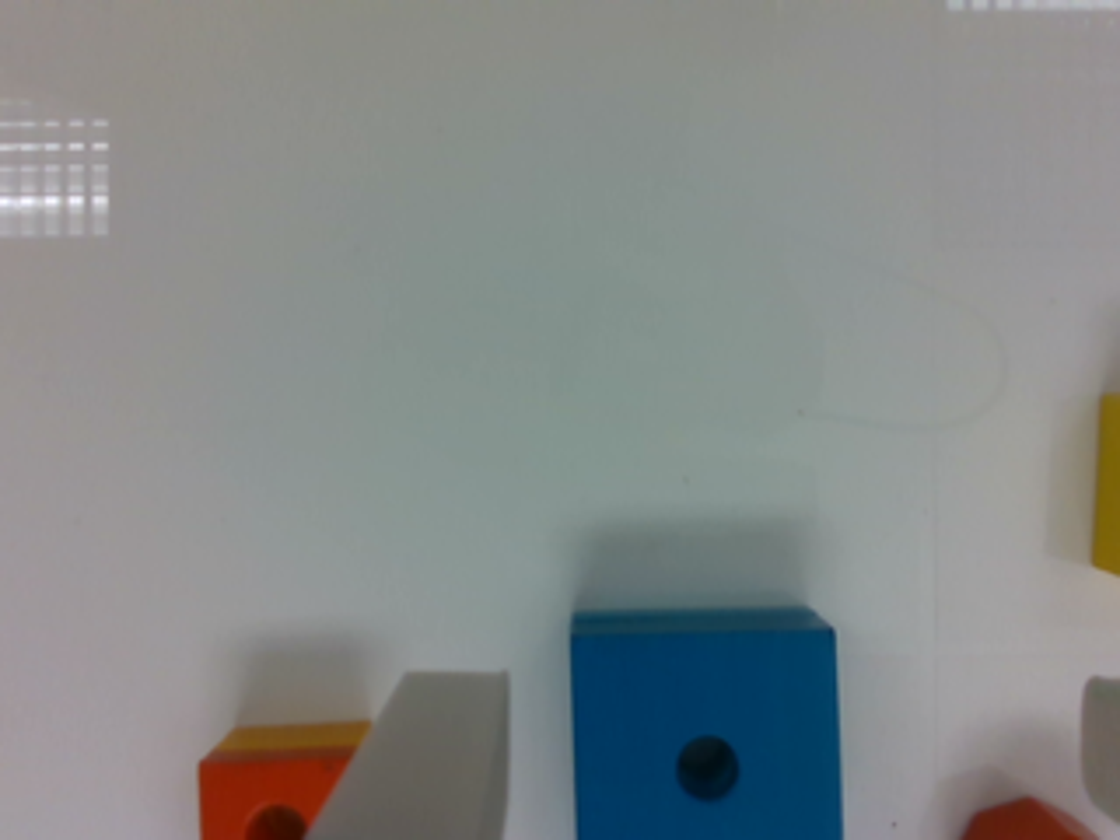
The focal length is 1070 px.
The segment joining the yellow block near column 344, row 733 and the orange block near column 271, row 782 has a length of 0.026 m.
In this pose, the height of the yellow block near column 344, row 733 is 0.018 m.
